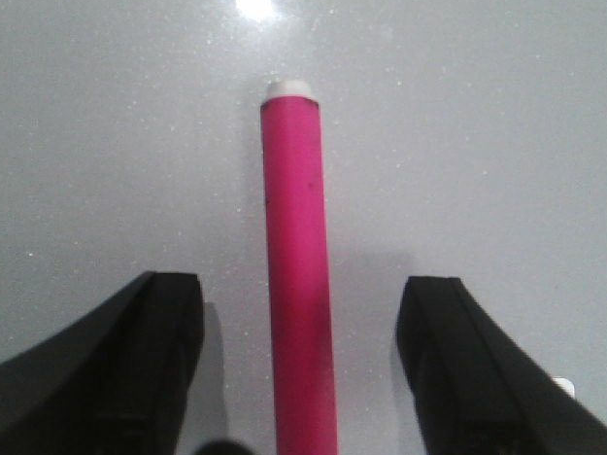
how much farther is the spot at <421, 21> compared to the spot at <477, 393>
2 in
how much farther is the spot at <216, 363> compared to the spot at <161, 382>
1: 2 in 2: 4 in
1
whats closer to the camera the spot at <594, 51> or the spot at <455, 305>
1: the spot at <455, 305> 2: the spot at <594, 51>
1
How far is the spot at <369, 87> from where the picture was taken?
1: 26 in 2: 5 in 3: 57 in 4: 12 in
2
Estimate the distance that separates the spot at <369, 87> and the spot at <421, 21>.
1 in
